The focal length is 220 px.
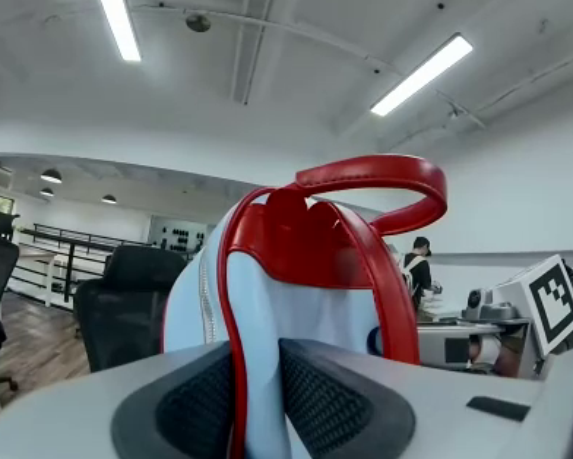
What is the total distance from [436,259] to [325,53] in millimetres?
3108

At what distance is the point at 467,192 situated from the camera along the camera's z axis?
8.274 ft

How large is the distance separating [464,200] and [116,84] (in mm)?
5246

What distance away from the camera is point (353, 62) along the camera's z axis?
215.3 centimetres

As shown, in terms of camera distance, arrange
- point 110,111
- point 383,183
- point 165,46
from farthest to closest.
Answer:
point 110,111, point 165,46, point 383,183

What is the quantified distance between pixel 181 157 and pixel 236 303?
122.30 inches

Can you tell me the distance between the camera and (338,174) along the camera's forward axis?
4.74 inches

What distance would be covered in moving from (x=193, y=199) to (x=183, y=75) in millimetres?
2923

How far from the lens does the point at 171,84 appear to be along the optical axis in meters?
2.674

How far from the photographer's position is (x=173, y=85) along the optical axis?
2.686 meters

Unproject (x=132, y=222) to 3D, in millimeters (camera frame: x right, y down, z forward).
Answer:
(-3684, -165, 4564)

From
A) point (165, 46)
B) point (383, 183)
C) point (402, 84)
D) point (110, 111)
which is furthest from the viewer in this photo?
point (110, 111)

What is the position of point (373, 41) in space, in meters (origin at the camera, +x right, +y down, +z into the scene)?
(0.948, -1.953, 1.844)

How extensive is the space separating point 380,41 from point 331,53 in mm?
552

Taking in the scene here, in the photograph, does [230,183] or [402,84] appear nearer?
[402,84]

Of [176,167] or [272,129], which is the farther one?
[272,129]

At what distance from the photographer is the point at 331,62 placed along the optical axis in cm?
221.0

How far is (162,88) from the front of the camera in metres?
2.639

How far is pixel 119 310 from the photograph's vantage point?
2.124 feet

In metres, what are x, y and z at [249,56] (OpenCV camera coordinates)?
(-0.393, -2.017, 2.152)

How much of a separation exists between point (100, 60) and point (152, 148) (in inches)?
62.73

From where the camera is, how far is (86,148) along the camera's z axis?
2.274 metres
